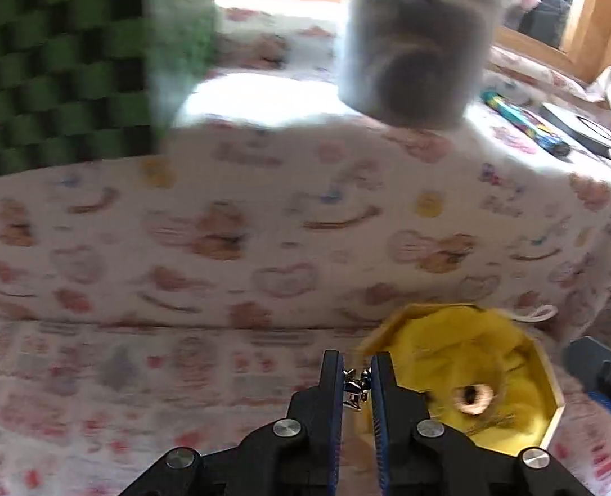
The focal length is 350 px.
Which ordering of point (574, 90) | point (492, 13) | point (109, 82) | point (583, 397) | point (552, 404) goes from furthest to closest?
1. point (574, 90)
2. point (583, 397)
3. point (552, 404)
4. point (492, 13)
5. point (109, 82)

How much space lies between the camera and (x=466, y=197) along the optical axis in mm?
159

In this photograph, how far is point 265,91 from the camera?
0.164m

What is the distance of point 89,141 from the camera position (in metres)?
0.109

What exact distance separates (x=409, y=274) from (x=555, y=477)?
0.161m

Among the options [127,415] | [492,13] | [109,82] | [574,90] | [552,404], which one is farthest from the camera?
[574,90]

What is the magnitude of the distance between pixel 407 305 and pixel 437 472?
0.484 feet

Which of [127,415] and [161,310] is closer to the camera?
[127,415]

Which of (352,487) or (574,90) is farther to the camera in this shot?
(574,90)

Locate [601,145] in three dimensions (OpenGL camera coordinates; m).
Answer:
(0.213, 0.082, -0.176)

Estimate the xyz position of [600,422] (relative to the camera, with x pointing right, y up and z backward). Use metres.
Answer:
(0.237, -0.141, -0.177)

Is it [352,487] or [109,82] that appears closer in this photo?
[109,82]

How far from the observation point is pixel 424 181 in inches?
6.08

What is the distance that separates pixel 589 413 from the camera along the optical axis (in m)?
0.185

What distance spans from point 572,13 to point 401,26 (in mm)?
291

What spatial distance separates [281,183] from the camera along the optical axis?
0.155 m

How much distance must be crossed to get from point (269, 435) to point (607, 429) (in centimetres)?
29.3

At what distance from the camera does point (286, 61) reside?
0.211 m

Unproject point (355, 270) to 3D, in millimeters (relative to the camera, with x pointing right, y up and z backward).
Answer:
(29, -13, -197)

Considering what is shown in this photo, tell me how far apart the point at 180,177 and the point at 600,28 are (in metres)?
0.408

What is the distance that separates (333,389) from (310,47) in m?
0.209

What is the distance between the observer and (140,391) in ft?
0.607

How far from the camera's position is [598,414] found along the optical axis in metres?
0.184
